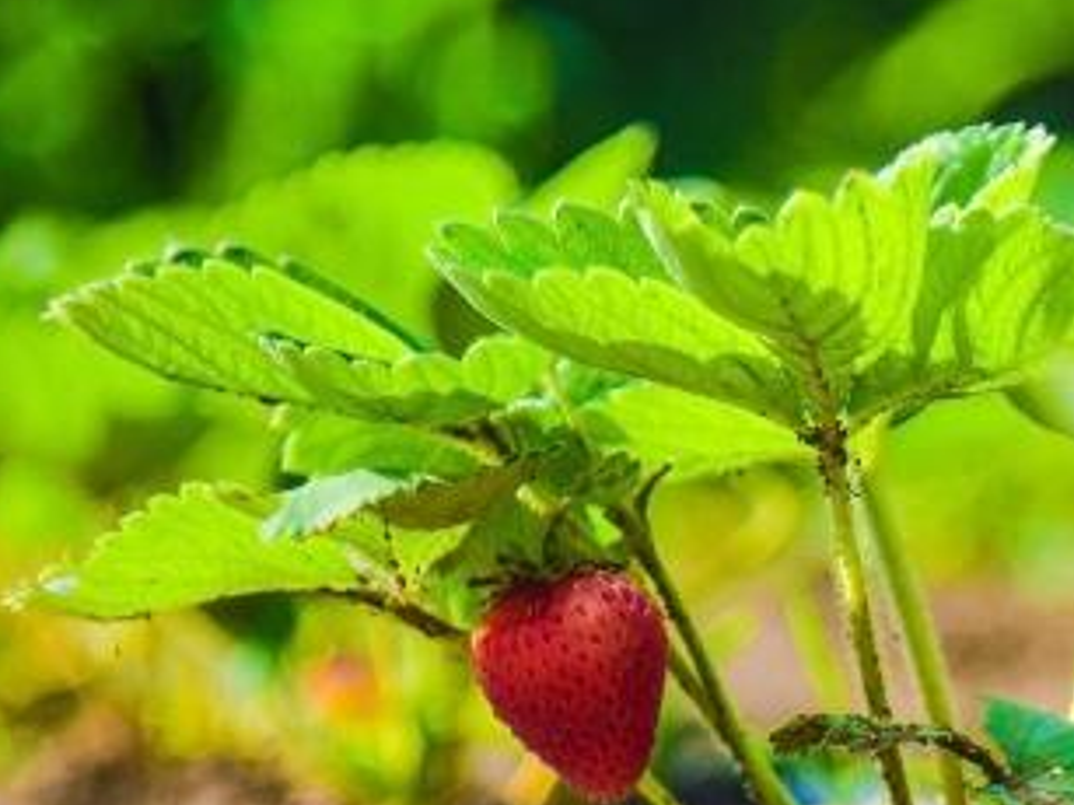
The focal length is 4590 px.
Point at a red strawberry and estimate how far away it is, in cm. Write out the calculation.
Position in the image: (575, 677)
Edge pixels: (540, 582), (620, 796)
Size in the image = √((620 - 540)² + (796 - 582)²) = 228 px
Real size ≈ 3.2 cm
Distance = focal length × real size / size in the image = 4590 × 3.2 / 228 = 64.4 cm
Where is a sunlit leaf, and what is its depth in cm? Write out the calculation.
Position in the image: (225, 320)
Edge pixels: (54, 309), (411, 341)
Size in the image = √((411 - 54)² + (341 - 309)²) = 358 px
Real size ≈ 4.7 cm
Distance = focal length × real size / size in the image = 4590 × 4.7 / 358 = 60.3 cm
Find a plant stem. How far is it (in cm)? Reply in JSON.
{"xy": [869, 649], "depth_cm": 64.0}
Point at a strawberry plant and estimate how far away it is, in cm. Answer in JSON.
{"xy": [641, 411], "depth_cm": 61.8}
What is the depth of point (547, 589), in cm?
64.6
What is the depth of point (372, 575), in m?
0.652
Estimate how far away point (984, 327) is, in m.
0.597
